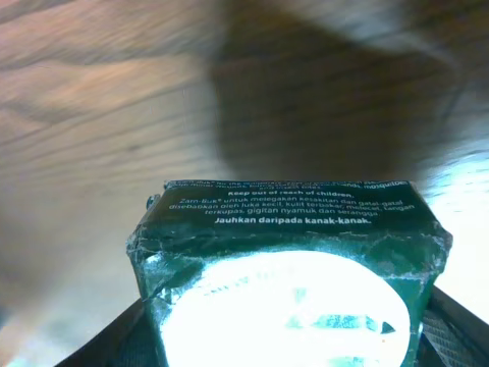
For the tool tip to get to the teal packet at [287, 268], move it 0 cm right, 3 cm up and 2 cm back.
